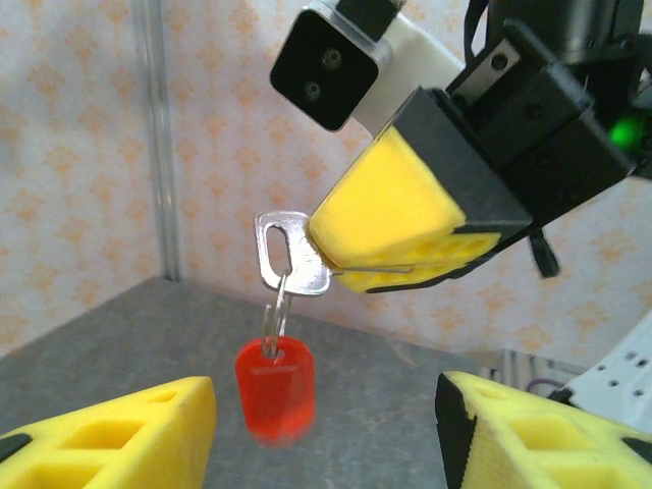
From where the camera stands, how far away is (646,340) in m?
0.35

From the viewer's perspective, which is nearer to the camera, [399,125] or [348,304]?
[399,125]

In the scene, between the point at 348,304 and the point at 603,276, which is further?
the point at 348,304

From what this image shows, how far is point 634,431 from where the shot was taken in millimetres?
64

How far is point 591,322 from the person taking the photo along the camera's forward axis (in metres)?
0.65

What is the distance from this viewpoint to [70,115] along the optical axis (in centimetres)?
66.6

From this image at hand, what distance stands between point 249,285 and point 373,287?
0.78 meters

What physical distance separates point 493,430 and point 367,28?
0.15 m

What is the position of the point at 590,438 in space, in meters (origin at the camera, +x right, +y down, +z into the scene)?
(0.042, 0.030, 0.062)

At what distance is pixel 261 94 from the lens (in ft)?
2.40

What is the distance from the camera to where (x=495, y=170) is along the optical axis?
0.14 meters

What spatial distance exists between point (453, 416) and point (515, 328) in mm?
696

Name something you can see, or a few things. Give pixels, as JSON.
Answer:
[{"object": "small silvery key", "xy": [286, 260]}]

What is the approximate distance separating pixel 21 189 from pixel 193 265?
38.0cm

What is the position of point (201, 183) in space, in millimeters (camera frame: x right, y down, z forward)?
(-253, -130, 845)

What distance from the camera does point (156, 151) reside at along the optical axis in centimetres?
82.9

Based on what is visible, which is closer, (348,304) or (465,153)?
(465,153)

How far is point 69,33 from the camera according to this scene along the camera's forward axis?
639 mm
